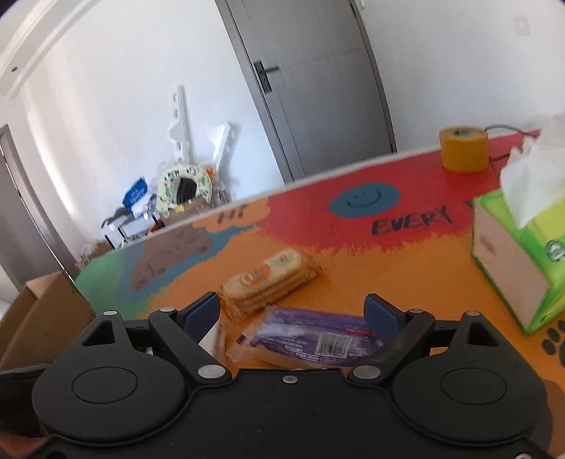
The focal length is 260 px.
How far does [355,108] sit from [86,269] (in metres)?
1.742

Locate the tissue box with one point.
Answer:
(519, 261)

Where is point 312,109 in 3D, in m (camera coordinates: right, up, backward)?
(0.149, 0.833, -1.633)

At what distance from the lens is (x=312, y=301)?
0.221 metres

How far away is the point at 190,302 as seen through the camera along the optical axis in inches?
10.79

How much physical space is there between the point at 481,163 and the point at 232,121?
1.663 meters

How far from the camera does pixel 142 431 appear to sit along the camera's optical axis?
0.109 ft

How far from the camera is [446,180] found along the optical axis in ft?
1.002

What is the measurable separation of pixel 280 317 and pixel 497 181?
31.5cm

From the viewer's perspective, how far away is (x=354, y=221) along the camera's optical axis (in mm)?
300

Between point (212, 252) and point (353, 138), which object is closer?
point (212, 252)

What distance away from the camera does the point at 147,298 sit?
0.309 meters

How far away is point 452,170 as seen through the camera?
32.1cm

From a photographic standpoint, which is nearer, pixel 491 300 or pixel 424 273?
pixel 491 300

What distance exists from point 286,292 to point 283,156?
66.13 inches

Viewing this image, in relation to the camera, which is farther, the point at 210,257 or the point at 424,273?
the point at 210,257

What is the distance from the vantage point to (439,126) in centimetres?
100.6

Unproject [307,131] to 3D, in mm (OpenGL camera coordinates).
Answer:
(118, 700, -1713)
